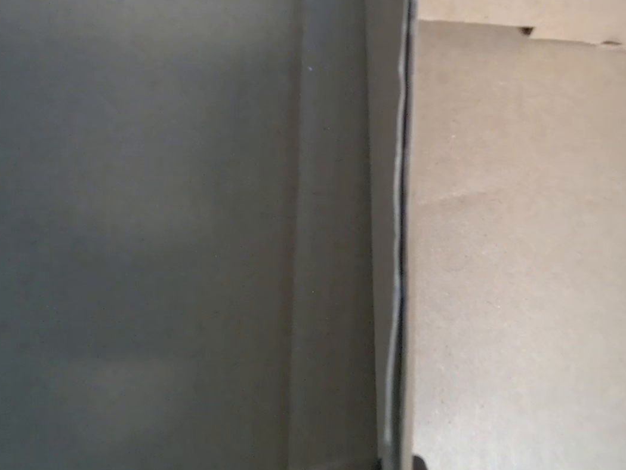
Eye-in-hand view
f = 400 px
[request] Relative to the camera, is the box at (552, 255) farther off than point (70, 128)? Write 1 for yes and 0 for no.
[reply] 1
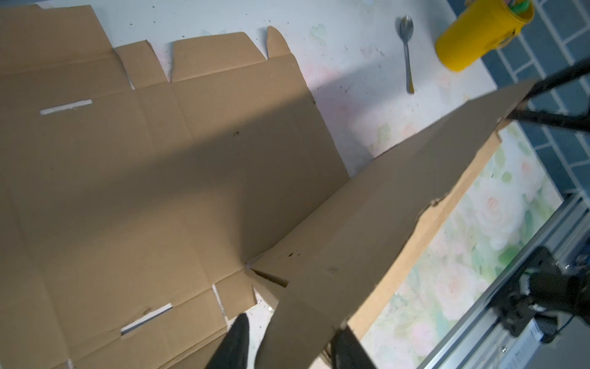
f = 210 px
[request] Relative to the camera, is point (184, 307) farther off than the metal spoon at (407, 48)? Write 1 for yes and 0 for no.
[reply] 0
